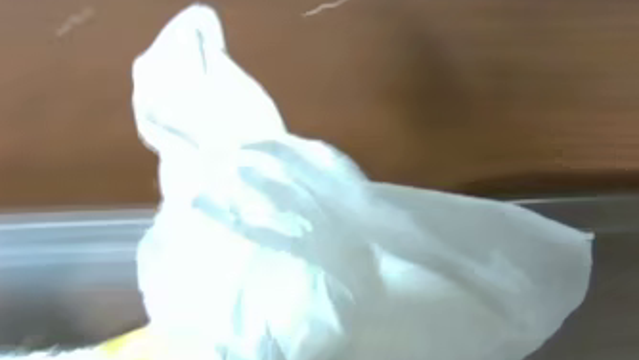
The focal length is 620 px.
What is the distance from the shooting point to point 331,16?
1.121 feet

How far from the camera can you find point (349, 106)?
12.67 inches

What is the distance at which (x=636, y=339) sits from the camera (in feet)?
0.835

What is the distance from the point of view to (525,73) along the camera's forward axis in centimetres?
30.7

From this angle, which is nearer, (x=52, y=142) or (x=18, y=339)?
(x=18, y=339)

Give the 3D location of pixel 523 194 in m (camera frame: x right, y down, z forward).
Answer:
(0.096, 0.007, 0.286)

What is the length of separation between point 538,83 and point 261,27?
0.495 ft

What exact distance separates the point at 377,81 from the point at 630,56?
12.5 centimetres

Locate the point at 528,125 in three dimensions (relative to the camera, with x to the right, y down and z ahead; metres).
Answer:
(0.102, -0.026, 0.298)

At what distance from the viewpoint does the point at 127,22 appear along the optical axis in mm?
370

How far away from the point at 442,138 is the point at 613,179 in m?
0.082

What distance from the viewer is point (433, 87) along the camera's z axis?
316 millimetres

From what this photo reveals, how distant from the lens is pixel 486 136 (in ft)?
0.987

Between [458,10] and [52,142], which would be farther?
[52,142]

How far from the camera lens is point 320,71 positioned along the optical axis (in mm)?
332

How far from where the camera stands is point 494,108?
0.305 m

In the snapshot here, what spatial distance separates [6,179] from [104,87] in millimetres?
73

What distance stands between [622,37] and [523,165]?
84 mm

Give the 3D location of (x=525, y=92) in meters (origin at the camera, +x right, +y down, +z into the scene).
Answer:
(0.102, -0.043, 0.304)

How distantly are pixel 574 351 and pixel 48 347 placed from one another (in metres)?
0.251
